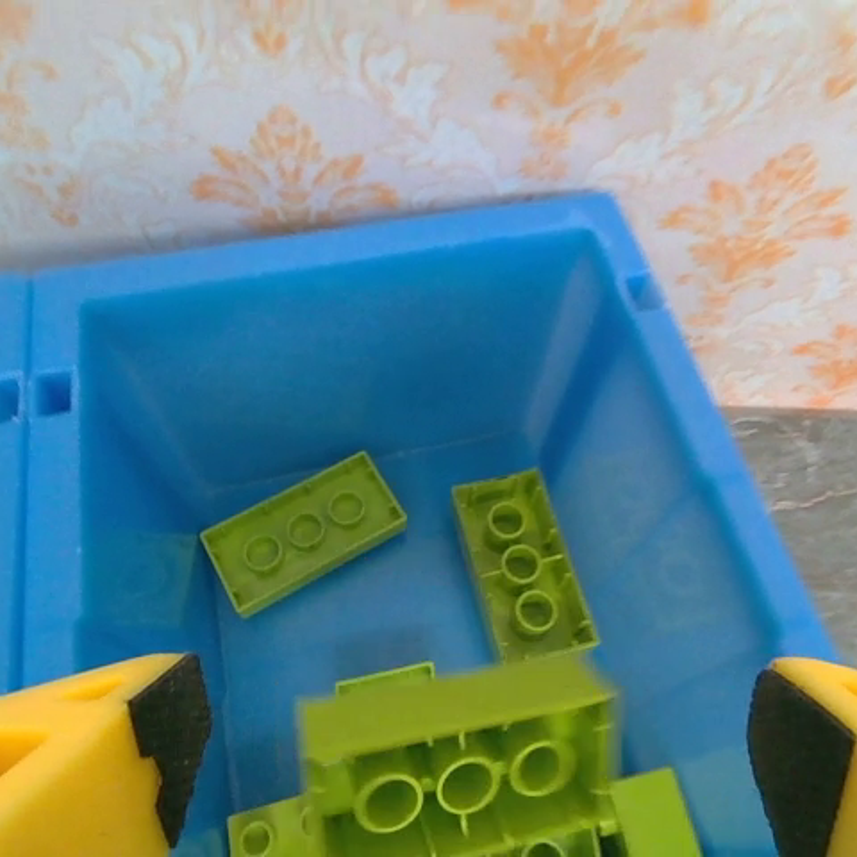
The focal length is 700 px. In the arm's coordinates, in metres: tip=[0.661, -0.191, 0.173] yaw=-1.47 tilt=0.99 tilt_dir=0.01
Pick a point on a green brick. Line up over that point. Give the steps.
Green brick: at (654, 829)
Going straight down, the gripper lands at: (454, 730)
Offset right in the picture ≈ 0.061 m
Offset up in the picture ≈ -0.014 m
Picture right, in the arm's axes = (cos(yaw), sin(yaw)) = (cos(-1.47), sin(-1.47)) = (0.101, -0.995)
Picture up, in the arm's axes = (-sin(yaw), cos(yaw)) = (0.995, 0.101)
Move = offset right × picture right + offset up × picture up = 0.061 × (0.101, -0.995) + (-0.014) × (0.995, 0.101) = (-0.008, -0.062) m
Target = tip + move = (0.661, -0.191) + (-0.008, -0.062) = (0.653, -0.253) m
Length of the move = √((-0.008)² + (-0.062)²) = 0.063 m
Lined up already (within 0.02 m)? 0.063 ≥ 0.02, so no
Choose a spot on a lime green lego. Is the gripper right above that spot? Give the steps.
Lime green lego: at (306, 531)
Going straight down, the gripper lands at: (454, 730)
Offset right in the picture ≈ -0.044 m
Offset up in the picture ≈ 0.077 m
Picture right, in the arm's axes = (cos(yaw), sin(yaw)) = (cos(-1.47), sin(-1.47)) = (0.101, -0.995)
Picture up, in the arm's axes = (-sin(yaw), cos(yaw)) = (0.995, 0.101)
Move = offset right × picture right + offset up × picture up = -0.044 × (0.101, -0.995) + 0.077 × (0.995, 0.101) = (0.072, 0.052) m
Target = tip + move = (0.661, -0.191) + (0.072, 0.052) = (0.733, -0.139) m
Length of the move = √(0.072² + 0.052²) = 0.089 m
Lined up (within 0.02 m)? 0.089 ≥ 0.02, so no
